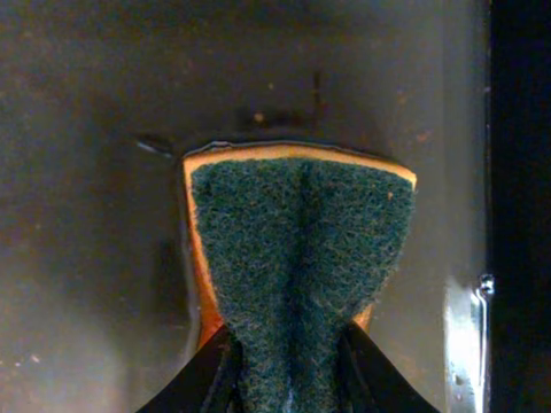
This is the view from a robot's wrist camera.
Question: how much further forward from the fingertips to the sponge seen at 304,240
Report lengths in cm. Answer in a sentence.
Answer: Along the gripper's pointing direction, the sponge seen at 304,240 lies ahead of the fingertips by 0.7 cm.

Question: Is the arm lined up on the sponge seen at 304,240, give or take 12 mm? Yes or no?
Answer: No

